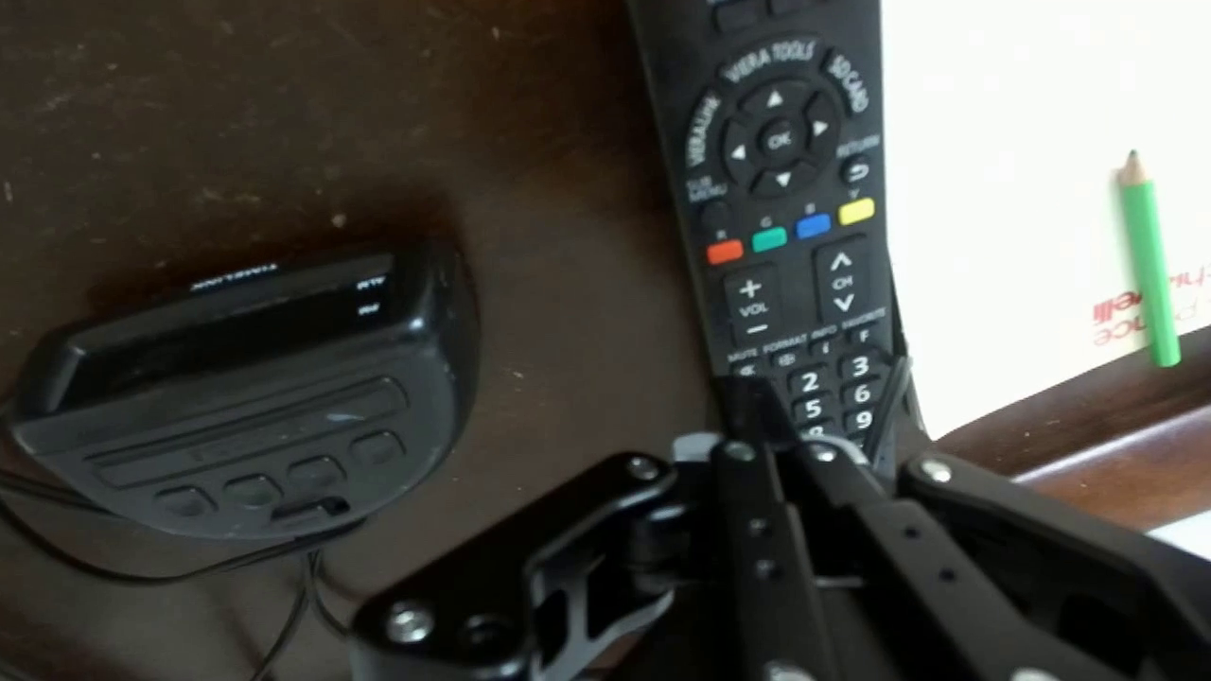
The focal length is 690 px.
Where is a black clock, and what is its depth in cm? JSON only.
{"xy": [256, 388], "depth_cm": 14.7}
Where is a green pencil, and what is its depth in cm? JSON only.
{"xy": [1151, 269], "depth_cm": 20.0}
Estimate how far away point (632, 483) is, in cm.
11.5
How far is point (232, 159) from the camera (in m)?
0.16
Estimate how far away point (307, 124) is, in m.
0.16
